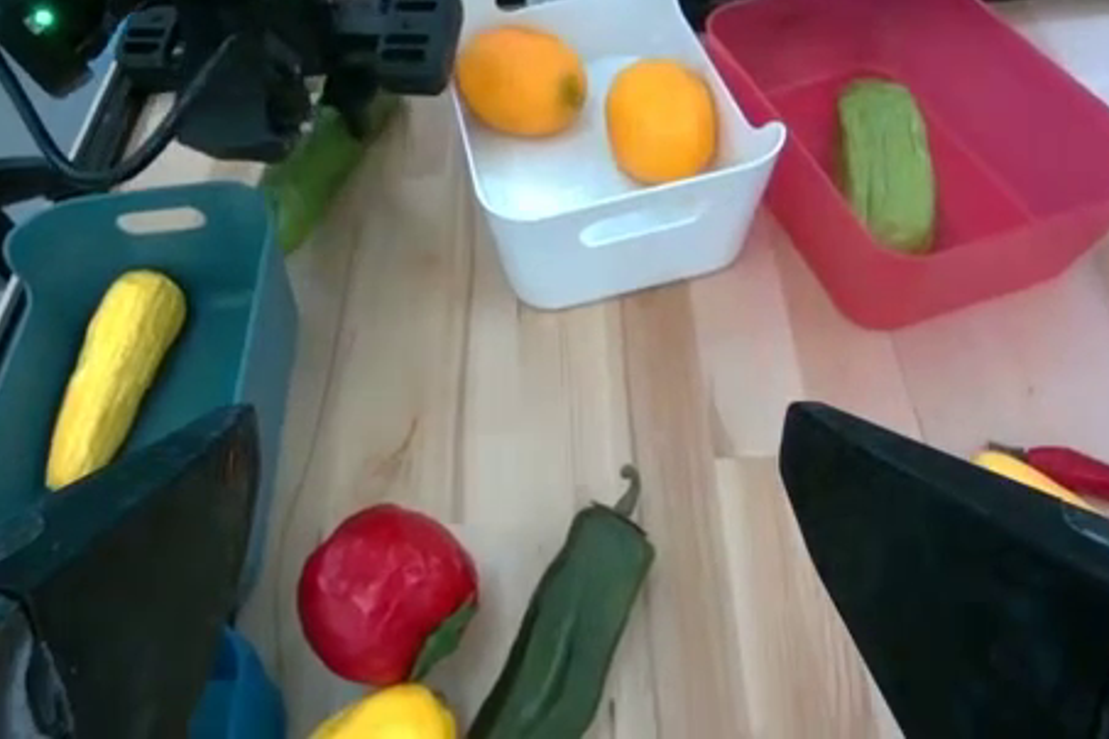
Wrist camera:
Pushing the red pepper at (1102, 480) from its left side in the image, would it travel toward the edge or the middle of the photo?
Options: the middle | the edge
the edge
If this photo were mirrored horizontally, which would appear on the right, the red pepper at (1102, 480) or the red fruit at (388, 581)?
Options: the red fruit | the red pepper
the red fruit
